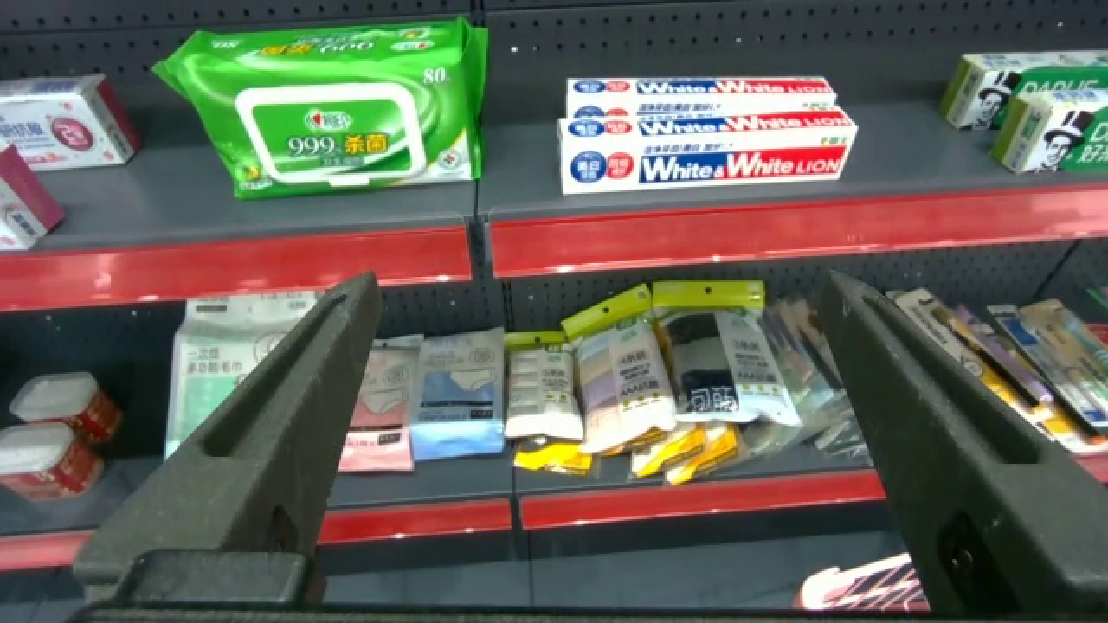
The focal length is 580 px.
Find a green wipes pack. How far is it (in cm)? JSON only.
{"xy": [329, 102], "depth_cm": 36.3}
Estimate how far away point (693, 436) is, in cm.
64.9
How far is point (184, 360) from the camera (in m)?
0.69
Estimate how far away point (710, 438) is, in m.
0.65
